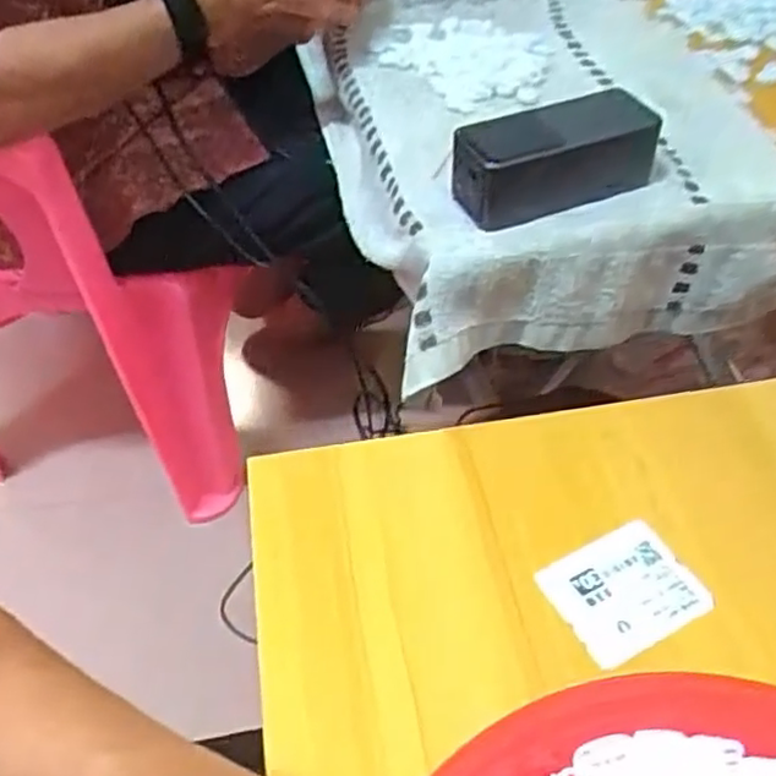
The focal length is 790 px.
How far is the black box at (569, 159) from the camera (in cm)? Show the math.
Opposite edges: (451, 184), (660, 131)
Physical size ≈ 14.0 cm
Apparent size = √((660 - 451)² + (184 - 131)²) = 216 px
Depth = focal length × physical size / apparent size = 790 × 14.0 / 216 = 51.2 cm
